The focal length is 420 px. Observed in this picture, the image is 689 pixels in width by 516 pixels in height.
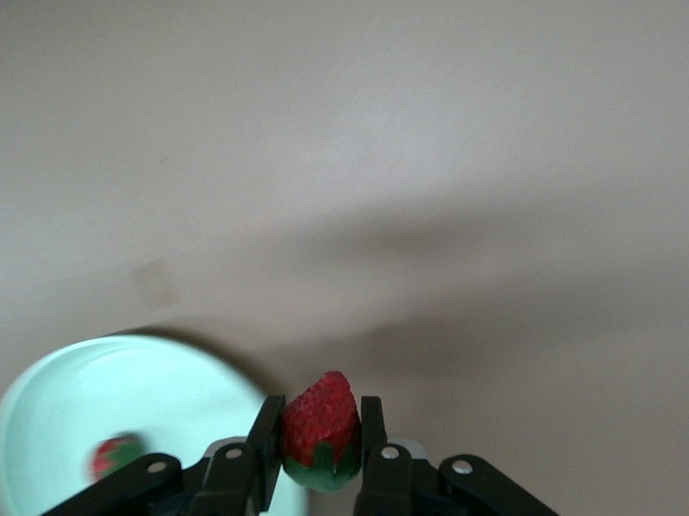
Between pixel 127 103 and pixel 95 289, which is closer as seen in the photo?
pixel 127 103

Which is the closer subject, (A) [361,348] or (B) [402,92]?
(B) [402,92]

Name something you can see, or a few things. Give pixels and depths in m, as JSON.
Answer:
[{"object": "plate", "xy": [64, 399], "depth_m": 0.269}, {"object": "red strawberry", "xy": [318, 427], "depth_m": 0.136}]

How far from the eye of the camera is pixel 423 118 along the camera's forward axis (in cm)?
22.3

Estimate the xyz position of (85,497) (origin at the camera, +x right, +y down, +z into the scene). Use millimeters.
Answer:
(-61, 55, 96)

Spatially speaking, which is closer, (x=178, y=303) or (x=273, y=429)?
(x=273, y=429)

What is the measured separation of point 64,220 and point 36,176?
0.102 feet

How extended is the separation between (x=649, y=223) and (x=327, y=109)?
0.182 metres

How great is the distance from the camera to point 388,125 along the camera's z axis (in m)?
0.225

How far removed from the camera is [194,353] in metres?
0.236

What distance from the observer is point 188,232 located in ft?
0.816

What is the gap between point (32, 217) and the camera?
259 millimetres

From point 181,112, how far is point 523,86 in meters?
0.187

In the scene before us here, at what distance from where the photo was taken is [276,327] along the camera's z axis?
0.253 metres

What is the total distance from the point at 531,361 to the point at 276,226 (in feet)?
0.546

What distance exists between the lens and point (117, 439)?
0.265 meters

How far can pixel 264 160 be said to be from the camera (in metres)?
0.236

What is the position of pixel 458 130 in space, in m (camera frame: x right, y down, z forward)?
(0.059, -0.070, 0.221)
